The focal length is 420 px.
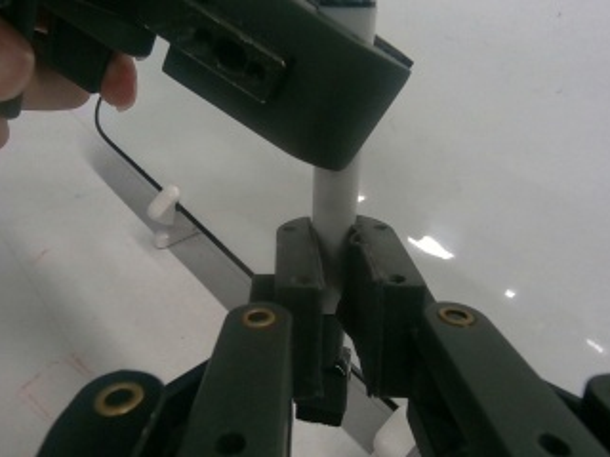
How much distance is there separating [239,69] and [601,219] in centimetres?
14.7

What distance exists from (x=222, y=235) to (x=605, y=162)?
0.17 m

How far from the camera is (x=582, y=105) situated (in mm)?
173

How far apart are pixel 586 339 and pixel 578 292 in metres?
0.02

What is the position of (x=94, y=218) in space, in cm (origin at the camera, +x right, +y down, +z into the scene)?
(-13.7, -0.7, 26.4)

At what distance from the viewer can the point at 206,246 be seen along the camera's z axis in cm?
25.9

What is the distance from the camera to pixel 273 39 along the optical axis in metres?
0.08

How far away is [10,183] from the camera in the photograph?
277 millimetres

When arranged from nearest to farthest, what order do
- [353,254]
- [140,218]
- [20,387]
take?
[353,254] → [20,387] → [140,218]

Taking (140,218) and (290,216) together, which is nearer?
(290,216)

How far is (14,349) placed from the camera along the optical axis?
194 mm

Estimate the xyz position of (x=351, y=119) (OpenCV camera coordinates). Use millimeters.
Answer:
(10, -24, 91)

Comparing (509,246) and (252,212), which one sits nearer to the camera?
(509,246)

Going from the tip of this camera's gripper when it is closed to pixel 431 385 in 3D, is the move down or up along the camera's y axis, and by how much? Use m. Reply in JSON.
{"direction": "down", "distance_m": 0.021}

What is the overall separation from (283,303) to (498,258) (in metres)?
0.12

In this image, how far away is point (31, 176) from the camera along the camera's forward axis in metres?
0.28

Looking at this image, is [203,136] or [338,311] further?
[203,136]

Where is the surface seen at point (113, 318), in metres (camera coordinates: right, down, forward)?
(-0.100, 0.047, 0.213)

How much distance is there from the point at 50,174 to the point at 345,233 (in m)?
0.28

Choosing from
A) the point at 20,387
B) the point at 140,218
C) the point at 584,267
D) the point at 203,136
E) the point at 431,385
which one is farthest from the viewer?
the point at 140,218

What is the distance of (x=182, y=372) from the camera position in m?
0.20

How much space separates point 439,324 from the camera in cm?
6.9

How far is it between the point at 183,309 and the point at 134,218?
0.271ft

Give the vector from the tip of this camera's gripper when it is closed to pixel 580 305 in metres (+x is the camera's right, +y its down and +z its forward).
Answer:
(0.094, 0.022, 0.040)

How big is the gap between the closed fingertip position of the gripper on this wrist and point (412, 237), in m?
0.08

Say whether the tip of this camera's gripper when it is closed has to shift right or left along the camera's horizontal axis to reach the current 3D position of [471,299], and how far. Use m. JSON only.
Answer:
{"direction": "right", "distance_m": 0.060}

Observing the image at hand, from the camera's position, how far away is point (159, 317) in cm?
21.8
